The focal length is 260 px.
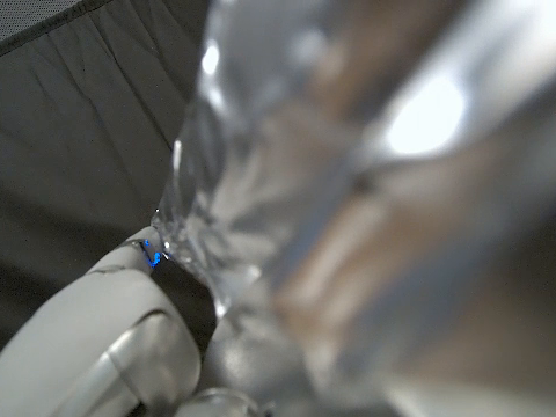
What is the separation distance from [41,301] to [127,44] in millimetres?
533

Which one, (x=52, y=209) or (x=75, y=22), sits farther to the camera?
(x=75, y=22)

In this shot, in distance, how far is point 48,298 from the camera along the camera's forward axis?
0.47 meters

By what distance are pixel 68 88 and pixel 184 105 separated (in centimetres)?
25.9

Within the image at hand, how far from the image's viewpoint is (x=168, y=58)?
0.56 meters

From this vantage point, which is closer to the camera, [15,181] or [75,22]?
[15,181]

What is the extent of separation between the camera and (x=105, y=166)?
1.675 feet

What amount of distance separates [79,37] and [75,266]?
47.3 centimetres

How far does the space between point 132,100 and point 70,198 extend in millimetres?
230

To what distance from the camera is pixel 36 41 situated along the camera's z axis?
0.55m

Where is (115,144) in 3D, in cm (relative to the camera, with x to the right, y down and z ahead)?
(-34.5, -12.4, 51.9)

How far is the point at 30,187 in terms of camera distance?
487mm

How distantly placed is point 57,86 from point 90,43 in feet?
0.38

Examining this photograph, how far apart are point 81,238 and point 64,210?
6.5cm

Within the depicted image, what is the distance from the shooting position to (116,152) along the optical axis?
51.7 cm

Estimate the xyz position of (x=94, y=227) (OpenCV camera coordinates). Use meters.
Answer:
(-0.373, 0.036, 0.490)

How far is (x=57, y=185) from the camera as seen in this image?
0.49 m

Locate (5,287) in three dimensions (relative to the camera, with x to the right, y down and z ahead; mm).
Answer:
(-538, 144, 458)

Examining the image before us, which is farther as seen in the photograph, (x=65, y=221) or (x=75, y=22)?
(x=75, y=22)

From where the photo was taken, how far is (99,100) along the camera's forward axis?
533 mm

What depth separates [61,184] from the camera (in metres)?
0.49
